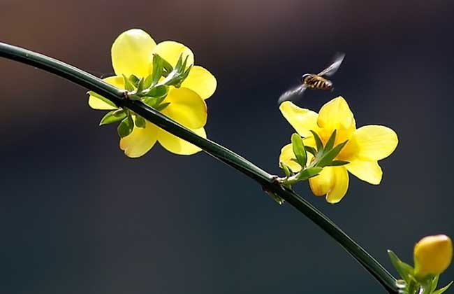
**From the leaf cluster at (146, 93), how far is the yellow flower petal at (373, 142)? No need to be exact.**
7 centimeters

**Which lies at a shorter distance from the camera: the yellow flower bud at (432, 255) or the yellow flower at (179, 99)?**
The yellow flower bud

**Let's figure out how wide the yellow flower petal at (373, 142) is. No need to be exact.**
1 centimeter

**Please, the length of the leaf cluster at (146, 93)? No need to be exact.**
3 centimeters

**How about the yellow flower at (179, 99), does it exceed 1.8 centimeters across?**
Yes

